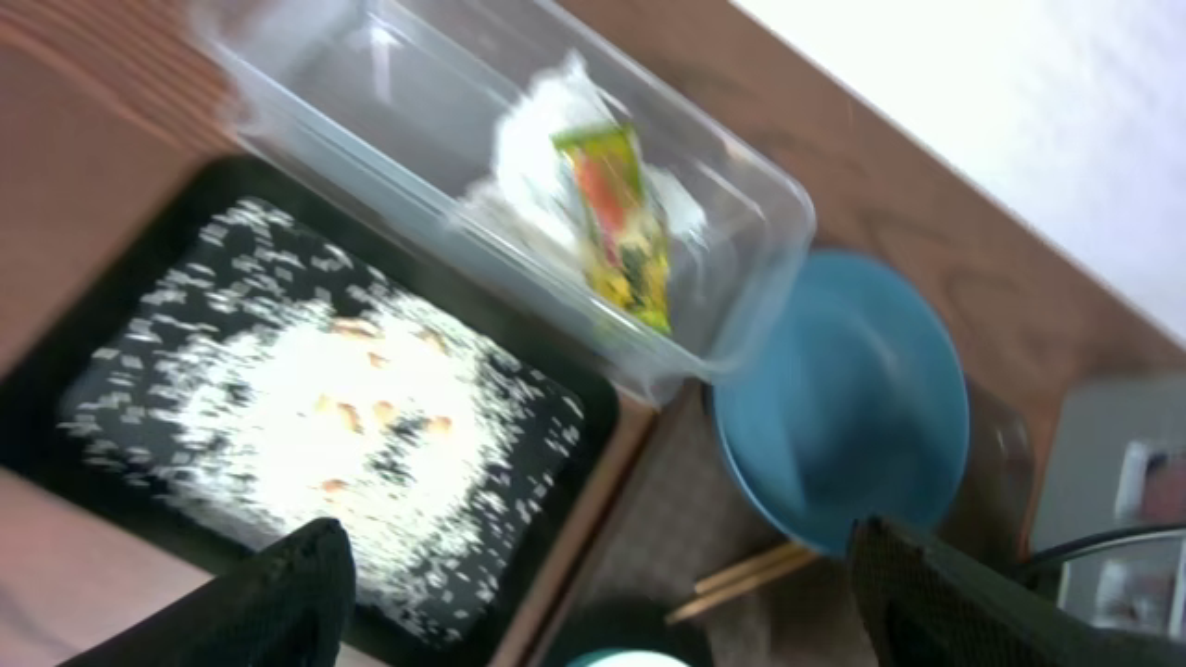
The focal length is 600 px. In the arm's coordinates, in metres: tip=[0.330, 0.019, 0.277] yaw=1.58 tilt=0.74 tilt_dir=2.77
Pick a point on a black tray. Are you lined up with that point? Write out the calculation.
Black tray: pixel (39, 453)
Where the gripper would land if lowered straight down: (441, 488)
Offset right in the picture ~ -0.201 m
Offset up in the picture ~ 0.018 m
Picture right, in the arm's axes = (cos(yaw), sin(yaw)) = (cos(1.58), sin(1.58)) = (-0.009, 1.000)
Picture up, in the arm's axes = (-sin(yaw), cos(yaw)) = (-1.000, -0.009)
Move = offset right * picture right + offset up * picture up = -0.201 * (-0.009, 1.000) + 0.018 * (-1.000, -0.009) = (-0.016, -0.201) m
New position = tip + move = (0.330, 0.019) + (-0.016, -0.201) = (0.314, -0.182) m
Length of the move = sqrt((-0.016)**2 + (-0.201)**2) = 0.202 m
Lined up (within 0.02 m)? 0.202 >= 0.02, so no
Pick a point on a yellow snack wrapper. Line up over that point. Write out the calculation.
Yellow snack wrapper: pixel (623, 243)
Where the gripper would land if lowered straight down: (441, 488)
Offset right in the picture ~ 0.099 m
Offset up in the picture ~ 0.153 m
Picture right, in the arm's axes = (cos(yaw), sin(yaw)) = (cos(1.58), sin(1.58)) = (-0.009, 1.000)
Picture up, in the arm's axes = (-sin(yaw), cos(yaw)) = (-1.000, -0.009)
Move = offset right * picture right + offset up * picture up = 0.099 * (-0.009, 1.000) + 0.153 * (-1.000, -0.009) = (-0.154, 0.098) m
New position = tip + move = (0.330, 0.019) + (-0.154, 0.098) = (0.176, 0.117) m
Length of the move = sqrt((-0.154)**2 + 0.098**2) = 0.183 m
Lined up before moving (within 0.02 m)? 0.183 >= 0.02, so no
